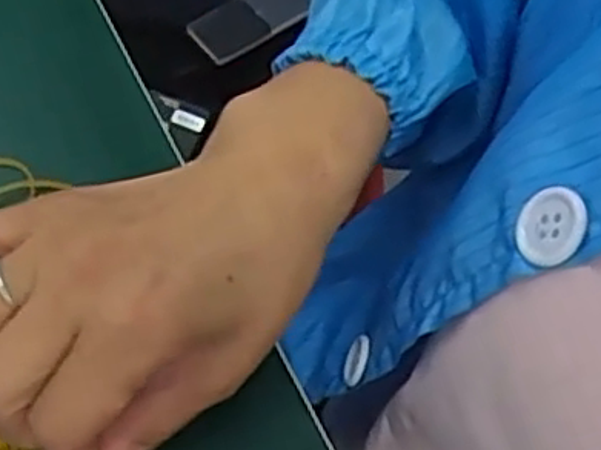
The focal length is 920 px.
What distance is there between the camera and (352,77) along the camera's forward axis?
0.315m

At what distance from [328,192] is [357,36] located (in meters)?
0.062

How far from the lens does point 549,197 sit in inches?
9.62

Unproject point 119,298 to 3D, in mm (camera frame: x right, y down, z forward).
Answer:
(-49, 20, 244)

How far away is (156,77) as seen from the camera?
738 mm

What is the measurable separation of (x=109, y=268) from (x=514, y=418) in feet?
0.383

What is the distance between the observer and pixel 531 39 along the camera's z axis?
33.1 cm

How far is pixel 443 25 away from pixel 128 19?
0.470 m

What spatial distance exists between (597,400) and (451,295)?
0.205ft

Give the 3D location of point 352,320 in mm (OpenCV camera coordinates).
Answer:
(21, 39, 381)

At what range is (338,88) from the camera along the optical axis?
314 mm

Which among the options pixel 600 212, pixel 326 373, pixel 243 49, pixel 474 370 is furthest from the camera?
pixel 243 49

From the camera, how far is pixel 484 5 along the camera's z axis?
33.8 cm

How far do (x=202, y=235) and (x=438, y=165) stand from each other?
0.146 metres

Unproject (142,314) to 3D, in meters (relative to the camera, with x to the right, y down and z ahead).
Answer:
(-0.043, 0.024, 0.244)

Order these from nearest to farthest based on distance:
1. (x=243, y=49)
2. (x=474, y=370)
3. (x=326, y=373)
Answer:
(x=474, y=370), (x=326, y=373), (x=243, y=49)

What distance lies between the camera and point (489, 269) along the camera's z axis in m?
0.264

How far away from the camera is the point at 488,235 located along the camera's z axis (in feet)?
0.872

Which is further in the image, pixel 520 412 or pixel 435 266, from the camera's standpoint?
pixel 435 266

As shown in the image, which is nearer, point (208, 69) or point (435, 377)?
point (435, 377)

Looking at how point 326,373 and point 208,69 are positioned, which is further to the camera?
point 208,69

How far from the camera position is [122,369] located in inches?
9.71

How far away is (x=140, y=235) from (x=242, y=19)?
19.40 inches
